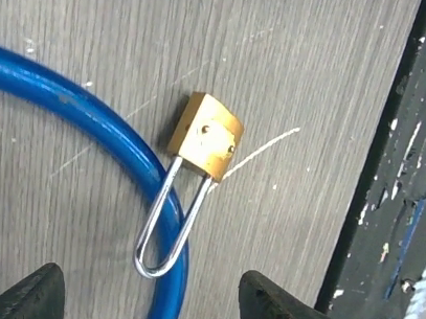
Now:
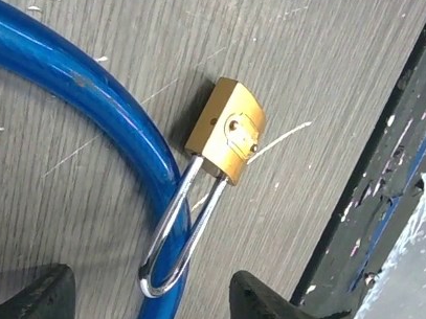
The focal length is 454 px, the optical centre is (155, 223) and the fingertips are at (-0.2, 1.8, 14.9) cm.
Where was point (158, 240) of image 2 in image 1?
[147, 228]
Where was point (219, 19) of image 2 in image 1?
[187, 46]
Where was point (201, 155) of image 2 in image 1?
[179, 155]
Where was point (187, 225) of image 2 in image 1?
[179, 217]
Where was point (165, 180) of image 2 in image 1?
[151, 177]
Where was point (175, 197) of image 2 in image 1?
[160, 191]
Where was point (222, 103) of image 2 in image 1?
[194, 111]
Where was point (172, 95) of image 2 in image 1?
[153, 109]
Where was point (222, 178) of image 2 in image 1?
[207, 176]
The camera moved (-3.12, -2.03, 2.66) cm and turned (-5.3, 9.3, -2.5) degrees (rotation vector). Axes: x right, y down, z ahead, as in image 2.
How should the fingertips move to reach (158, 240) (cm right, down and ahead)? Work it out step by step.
In image 1: (147, 228)
Lens distortion: small
Without the rotation = (147, 228) rotated by (5.3, -9.3, 2.5) degrees = (73, 184)
Parallax in x = 73 - 158 = -85 px
Pixels from centre = 73 - 155 = -82 px
Depth = (focal length × move right - pixels from centre × move ahead) / parallax = (454 × (-3.12) - (-82) × 2.66) / (-85) = (-1416.48 - (-218.12)) / (-85) = -1198.36 / (-85) = 14.1 cm
Right of the camera = (x - centre x) × depth / focal length = (158 - 155) × 14.1 / 454 = 0.1 cm
Down from the camera = (y - centre y) × depth / focal length = (240 - 223) × 14.1 / 454 = 0.5 cm
Offset = (right, down, depth) - fingertips = (0.1, 0.5, 14.1) - (-0.2, 1.8, 14.9) = (0.3, -1.3, -0.8) cm
Between the fingers? maybe
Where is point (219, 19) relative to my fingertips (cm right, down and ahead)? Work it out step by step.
In image 1: (187, 46)
Lens distortion: small
Without the rotation = (187, 46) rotated by (5.3, -9.3, 2.5) degrees = (122, -4)
Parallax in x = 122 - 219 = -97 px
Pixels from centre = 122 - 155 = -33 px
Depth = (focal length × move right - pixels from centre × move ahead) / parallax = (454 × (-3.12) - (-33) × 2.66) / (-97) = (-1416.48 - (-87.78)) / (-97) = -1328.7 / (-97) = 13.7 cm
Right of the camera = (x - centre x) × depth / focal length = (219 - 155) × 13.7 / 454 = 1.9 cm
Down from the camera = (y - centre y) × depth / focal length = (19 - 223) × 13.7 / 454 = -6.2 cm
Offset = (right, down, depth) - fingertips = (1.9, -6.2, 13.7) - (-0.2, 1.8, 14.9) = (2.1, -8.0, -1.2) cm
Between the fingers? no
